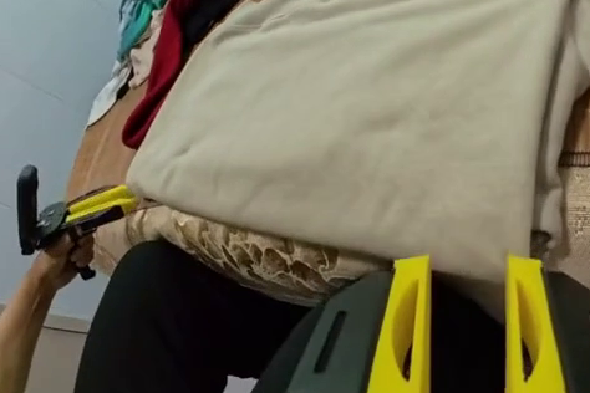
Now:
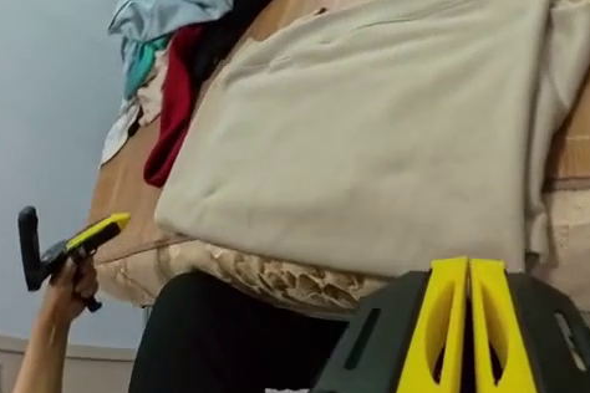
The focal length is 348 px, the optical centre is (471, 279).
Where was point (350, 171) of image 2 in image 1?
[333, 127]
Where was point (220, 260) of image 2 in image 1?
[185, 229]
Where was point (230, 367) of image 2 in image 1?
[188, 349]
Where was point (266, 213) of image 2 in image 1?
[236, 174]
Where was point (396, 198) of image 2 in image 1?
[383, 159]
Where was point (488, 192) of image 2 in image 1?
[496, 156]
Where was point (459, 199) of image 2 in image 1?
[460, 163]
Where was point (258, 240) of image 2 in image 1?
[223, 206]
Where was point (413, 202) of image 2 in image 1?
[403, 164]
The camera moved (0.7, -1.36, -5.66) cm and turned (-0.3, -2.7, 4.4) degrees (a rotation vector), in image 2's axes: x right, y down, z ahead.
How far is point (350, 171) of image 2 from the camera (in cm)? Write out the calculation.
Match in image 1: (333, 127)
Lens distortion: too large to triangulate
Depth ≈ 33.8 cm
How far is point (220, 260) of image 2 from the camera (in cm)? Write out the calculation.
Match in image 1: (185, 229)
Lens distortion: too large to triangulate
Depth ≈ 48.3 cm
